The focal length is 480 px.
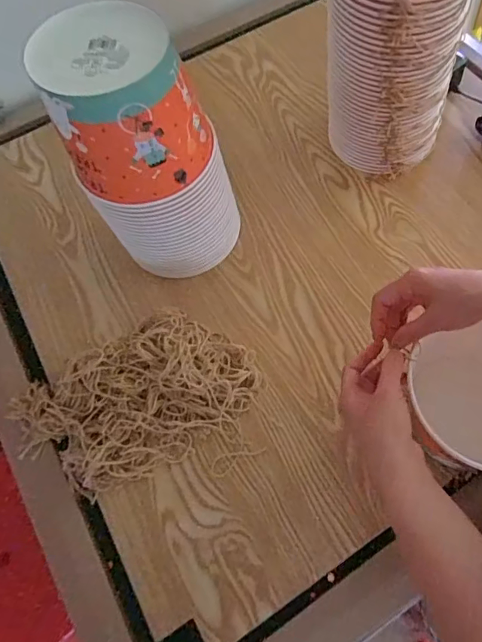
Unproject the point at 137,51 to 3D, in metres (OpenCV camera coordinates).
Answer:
(-0.090, -0.248, 0.441)

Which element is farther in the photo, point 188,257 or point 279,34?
point 279,34

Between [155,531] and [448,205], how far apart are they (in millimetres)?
565

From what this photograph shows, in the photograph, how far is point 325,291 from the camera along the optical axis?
25.01 inches

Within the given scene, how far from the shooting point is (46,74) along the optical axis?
16.86 inches

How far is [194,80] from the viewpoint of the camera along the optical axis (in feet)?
2.642

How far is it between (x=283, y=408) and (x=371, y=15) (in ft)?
1.476

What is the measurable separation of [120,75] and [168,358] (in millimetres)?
309

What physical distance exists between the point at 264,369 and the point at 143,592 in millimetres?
268

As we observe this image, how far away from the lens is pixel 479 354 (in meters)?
0.544

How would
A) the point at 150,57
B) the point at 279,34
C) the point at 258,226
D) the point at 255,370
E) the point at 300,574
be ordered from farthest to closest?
the point at 279,34
the point at 258,226
the point at 255,370
the point at 300,574
the point at 150,57

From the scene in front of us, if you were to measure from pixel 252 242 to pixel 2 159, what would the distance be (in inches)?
17.52

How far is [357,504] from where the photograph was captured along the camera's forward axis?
1.731ft

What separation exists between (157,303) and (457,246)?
41.9 centimetres

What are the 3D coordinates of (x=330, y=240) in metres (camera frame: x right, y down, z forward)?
(0.134, -0.117, 0.664)

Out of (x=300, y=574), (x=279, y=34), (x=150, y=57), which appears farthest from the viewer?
(x=279, y=34)

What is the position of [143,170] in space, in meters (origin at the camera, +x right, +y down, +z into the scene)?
(-0.091, -0.153, 0.489)

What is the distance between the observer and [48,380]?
0.637m

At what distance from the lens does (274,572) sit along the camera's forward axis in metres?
0.520

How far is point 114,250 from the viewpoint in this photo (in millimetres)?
709

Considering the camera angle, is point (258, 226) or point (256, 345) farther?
point (258, 226)

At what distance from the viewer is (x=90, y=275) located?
0.703 metres

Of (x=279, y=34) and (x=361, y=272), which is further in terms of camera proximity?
(x=279, y=34)
